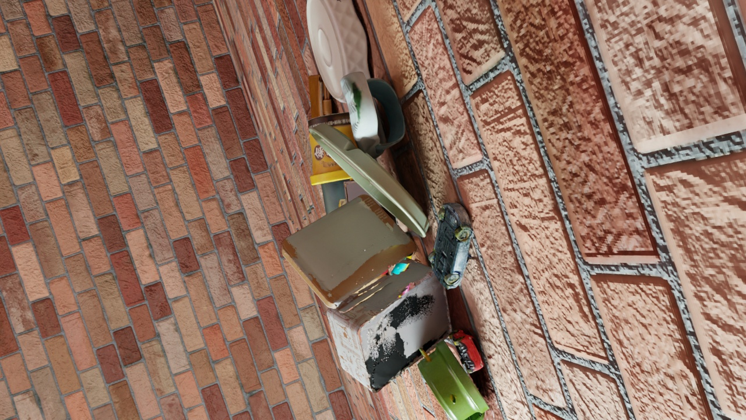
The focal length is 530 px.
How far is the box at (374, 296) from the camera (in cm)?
81.0
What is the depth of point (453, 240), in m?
0.669
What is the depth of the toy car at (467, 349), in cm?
76.7
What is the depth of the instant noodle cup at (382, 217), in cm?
100.1
